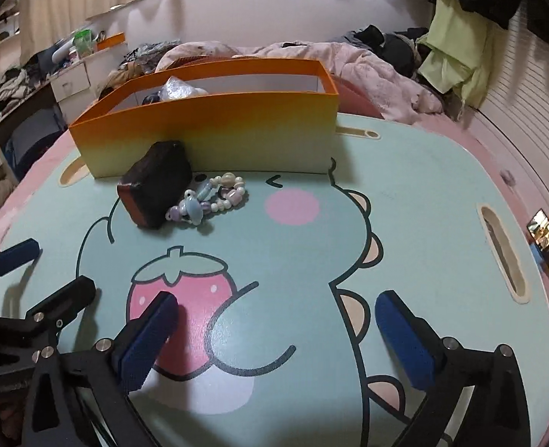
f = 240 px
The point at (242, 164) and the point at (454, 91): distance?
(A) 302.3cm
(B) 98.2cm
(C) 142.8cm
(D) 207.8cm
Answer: B
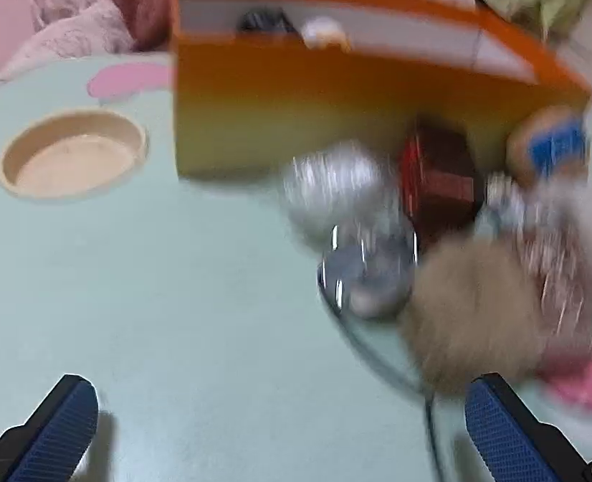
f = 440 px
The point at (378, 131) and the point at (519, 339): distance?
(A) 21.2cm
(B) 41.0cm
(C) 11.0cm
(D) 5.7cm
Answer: C
